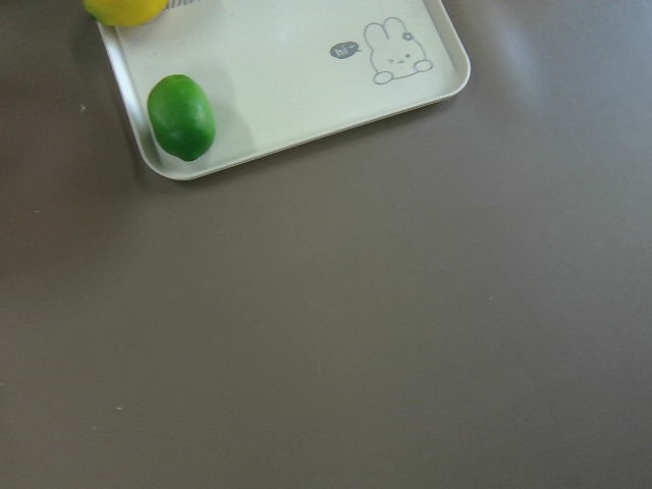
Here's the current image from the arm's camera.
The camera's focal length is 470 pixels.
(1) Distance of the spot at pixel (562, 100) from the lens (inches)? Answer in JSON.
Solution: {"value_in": 17.6}
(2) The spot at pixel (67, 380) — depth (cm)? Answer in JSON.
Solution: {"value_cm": 36.4}
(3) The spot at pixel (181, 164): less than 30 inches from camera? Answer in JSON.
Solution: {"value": true}
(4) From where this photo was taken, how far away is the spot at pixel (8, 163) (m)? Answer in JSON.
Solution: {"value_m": 0.393}
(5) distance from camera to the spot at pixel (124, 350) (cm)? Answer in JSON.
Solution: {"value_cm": 37.2}
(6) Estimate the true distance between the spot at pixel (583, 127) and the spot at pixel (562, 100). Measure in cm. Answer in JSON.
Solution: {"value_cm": 3.2}
